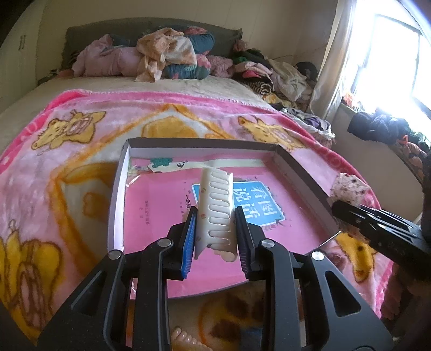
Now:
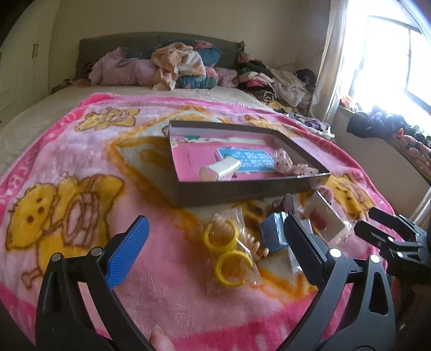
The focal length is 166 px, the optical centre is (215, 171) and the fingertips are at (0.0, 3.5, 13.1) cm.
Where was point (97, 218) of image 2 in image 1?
[44, 304]
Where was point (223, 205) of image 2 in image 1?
[188, 309]
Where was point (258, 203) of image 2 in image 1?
[243, 292]
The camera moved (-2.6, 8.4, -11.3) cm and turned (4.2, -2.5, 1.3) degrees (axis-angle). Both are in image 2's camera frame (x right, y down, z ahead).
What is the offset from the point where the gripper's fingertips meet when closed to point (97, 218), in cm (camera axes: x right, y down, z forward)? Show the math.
In image 1: (44, 304)
Lens distortion: too large to triangulate
Depth ~ 15.8 cm
Right of the camera ~ -14.2 cm
Down from the camera ~ 5.6 cm
Offset = (right, down, depth) - fingertips = (-14.2, 5.6, 15.8) - (0.0, 3.5, 13.1) = (-14.2, 2.1, 2.7) cm
Would closing now pinch that exact spot? no
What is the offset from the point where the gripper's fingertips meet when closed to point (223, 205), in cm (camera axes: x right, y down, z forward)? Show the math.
In image 1: (188, 309)
Lens distortion: too large to triangulate
Depth ~ 21.9 cm
Right of the camera = (x - centre x) * depth / focal length = (223 - 215) * 21.9 / 166 = 1.1 cm
Down from the camera = (y - centre y) * depth / focal length = (205 - 171) * 21.9 / 166 = 4.5 cm
Offset = (right, down, depth) - fingertips = (1.1, 4.5, 21.9) - (0.0, 3.5, 13.1) = (1.1, 1.0, 8.8) cm
Would closing now pinch that exact spot? no
